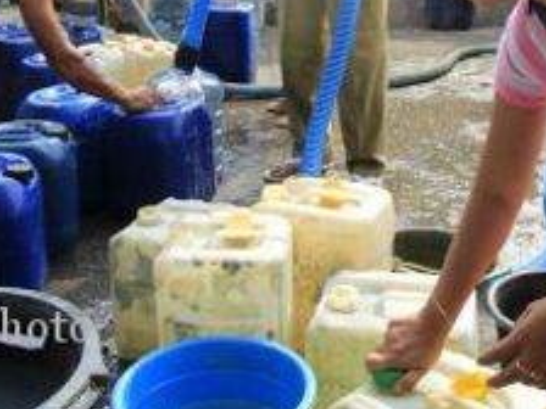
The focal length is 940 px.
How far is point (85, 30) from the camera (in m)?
5.15
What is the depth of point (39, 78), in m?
4.66
